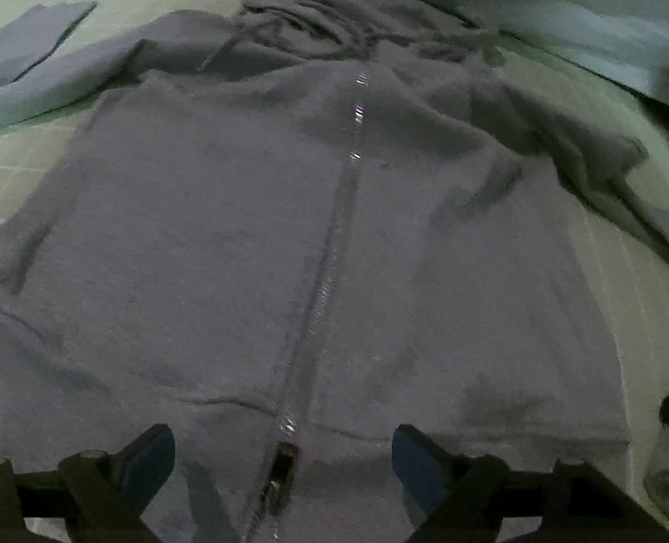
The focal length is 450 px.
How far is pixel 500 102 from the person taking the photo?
1.012 ft

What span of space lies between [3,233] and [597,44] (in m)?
0.679

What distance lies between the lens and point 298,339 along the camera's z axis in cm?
20.5

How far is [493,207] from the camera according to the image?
0.288m

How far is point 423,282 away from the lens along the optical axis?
238mm

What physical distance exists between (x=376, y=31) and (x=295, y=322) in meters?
0.341

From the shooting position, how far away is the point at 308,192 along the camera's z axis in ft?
0.860

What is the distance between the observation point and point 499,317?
234 mm

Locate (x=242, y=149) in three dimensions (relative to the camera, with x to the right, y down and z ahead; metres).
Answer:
(-0.058, -0.080, 0.276)

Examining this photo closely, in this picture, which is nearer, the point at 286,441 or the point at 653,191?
the point at 286,441

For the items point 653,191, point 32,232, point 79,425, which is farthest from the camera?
point 653,191

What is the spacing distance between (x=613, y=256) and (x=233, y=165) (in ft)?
0.934

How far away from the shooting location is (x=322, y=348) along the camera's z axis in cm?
20.4

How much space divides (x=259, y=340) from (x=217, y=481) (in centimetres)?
6.8

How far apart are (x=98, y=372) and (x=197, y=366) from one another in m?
0.046

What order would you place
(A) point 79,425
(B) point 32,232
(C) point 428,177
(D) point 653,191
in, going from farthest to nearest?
(D) point 653,191
(C) point 428,177
(B) point 32,232
(A) point 79,425

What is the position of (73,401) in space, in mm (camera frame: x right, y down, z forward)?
(-114, 56, 164)

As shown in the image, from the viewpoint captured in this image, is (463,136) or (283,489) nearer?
(283,489)

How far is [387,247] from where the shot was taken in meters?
0.249

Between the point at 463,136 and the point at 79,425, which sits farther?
the point at 463,136

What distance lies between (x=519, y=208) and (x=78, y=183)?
0.956 ft

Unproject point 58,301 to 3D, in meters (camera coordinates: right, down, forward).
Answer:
(-0.137, 0.013, 0.190)

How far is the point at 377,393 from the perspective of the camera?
19.6 centimetres
